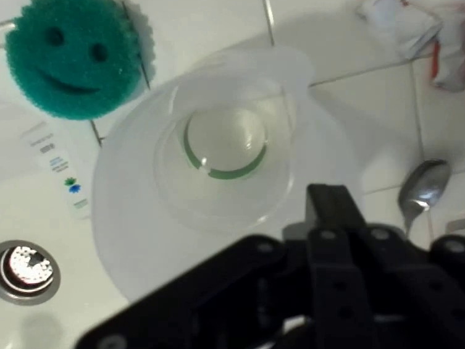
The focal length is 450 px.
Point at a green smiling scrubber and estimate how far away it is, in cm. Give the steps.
Pixel: (72, 49)
Opposite edges: (17, 81), (131, 24)
Size in the image = sqrt((131 - 17)**2 + (81 - 24)**2) = 127 px
Actual size ~ 9.6 cm
Depth = focal length * actual size / size in the image = 450 * 9.6 / 127 = 34.0 cm
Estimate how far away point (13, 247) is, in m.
0.664
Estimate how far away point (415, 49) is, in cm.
37.8
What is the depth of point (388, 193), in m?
0.426
